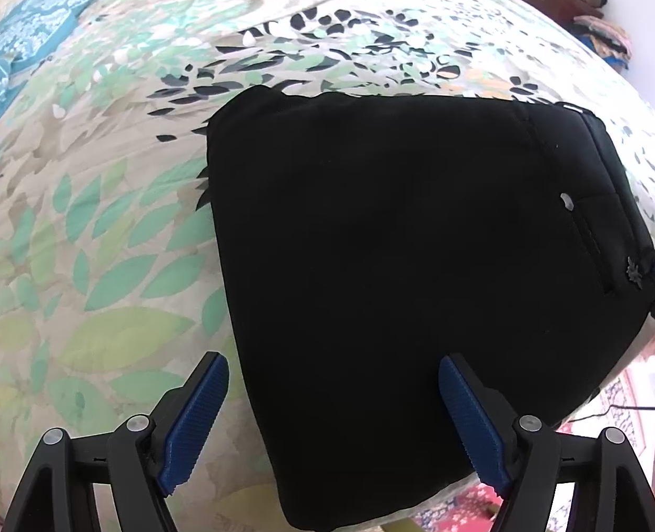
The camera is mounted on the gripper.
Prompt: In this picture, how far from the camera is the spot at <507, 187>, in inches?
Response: 6.1

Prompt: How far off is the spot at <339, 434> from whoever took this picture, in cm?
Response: 10.8

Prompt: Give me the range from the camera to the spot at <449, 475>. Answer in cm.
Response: 9.9

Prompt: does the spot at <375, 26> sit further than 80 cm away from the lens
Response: nope

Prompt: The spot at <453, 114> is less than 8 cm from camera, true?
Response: nope

